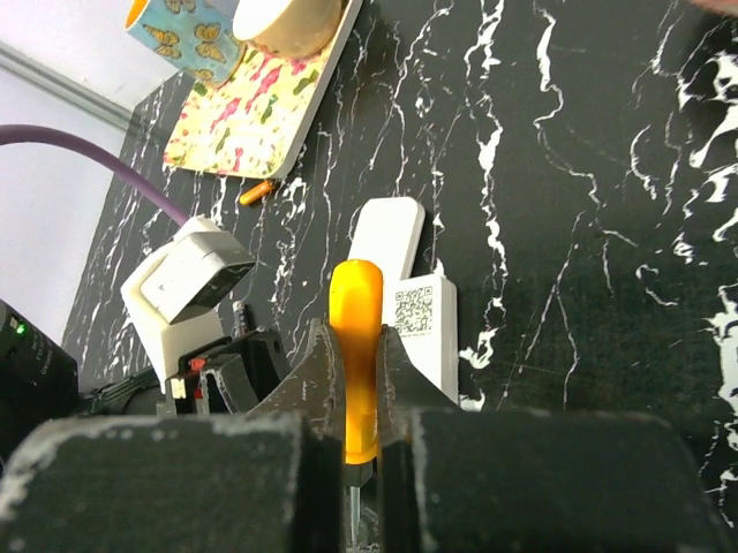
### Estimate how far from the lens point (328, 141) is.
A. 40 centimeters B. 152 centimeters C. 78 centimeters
A.

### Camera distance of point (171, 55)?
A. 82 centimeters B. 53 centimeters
B.

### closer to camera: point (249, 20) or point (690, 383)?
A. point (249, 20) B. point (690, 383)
B.

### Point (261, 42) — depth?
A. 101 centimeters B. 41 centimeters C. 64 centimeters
B.

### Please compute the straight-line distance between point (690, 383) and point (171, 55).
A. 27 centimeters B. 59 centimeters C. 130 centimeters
B.

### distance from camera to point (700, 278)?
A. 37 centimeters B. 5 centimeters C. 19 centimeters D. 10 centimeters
C.

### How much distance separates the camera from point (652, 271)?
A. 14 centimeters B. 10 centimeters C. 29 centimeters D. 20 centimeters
D.

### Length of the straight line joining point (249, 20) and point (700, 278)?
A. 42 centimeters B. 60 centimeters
A.

